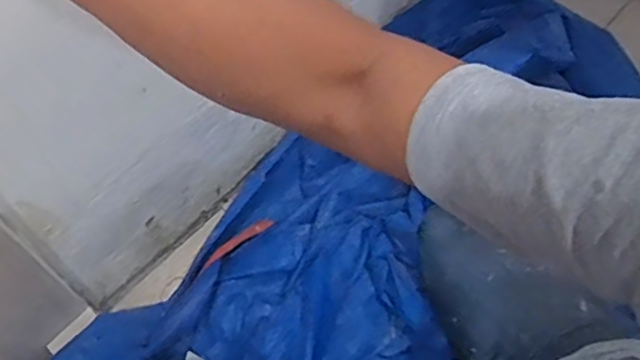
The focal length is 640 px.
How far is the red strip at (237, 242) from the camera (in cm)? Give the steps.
Opposite edges: (201, 268), (273, 221)
Physical size ≈ 13.3 cm
Size in the image = √((273 - 201)² + (268 - 221)²) = 86 px
Depth = focal length · physical size / size in the image = 640 · 13.3 / 86 = 99.0 cm
